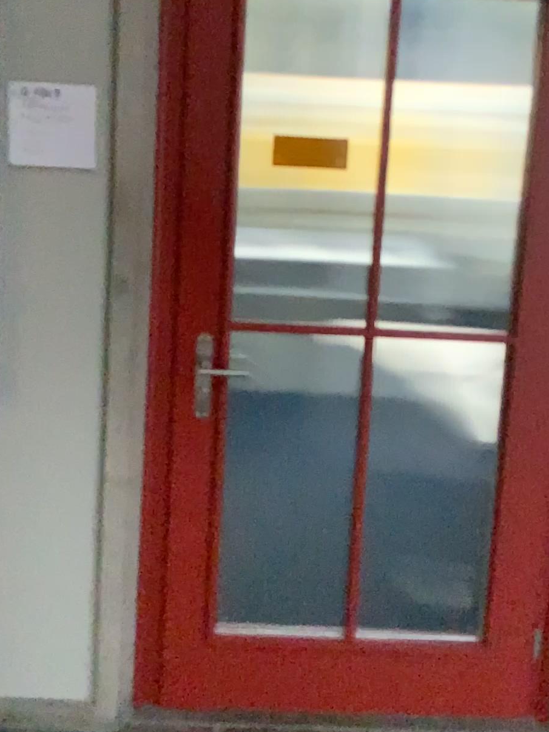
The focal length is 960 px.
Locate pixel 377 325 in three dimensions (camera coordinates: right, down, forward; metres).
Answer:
(0.27, -0.10, 2.49)

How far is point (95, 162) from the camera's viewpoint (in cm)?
231

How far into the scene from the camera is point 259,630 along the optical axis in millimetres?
2728

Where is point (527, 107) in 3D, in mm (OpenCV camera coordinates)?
(640, -652, 2389)

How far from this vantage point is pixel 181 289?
248cm

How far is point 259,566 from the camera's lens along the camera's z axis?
2.68 metres

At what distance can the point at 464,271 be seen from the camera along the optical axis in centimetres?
247

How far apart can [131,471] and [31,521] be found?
293 millimetres

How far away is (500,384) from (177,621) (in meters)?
1.09

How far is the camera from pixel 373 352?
252 centimetres

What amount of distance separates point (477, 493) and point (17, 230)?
1.41 metres

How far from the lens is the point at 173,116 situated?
7.75 ft

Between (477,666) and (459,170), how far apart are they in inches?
54.6

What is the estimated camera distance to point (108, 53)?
2.24 m

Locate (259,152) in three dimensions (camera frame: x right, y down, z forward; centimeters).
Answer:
(-4, -54, 240)

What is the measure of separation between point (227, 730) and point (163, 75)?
1.74 meters

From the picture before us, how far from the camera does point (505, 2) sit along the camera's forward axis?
2.33m
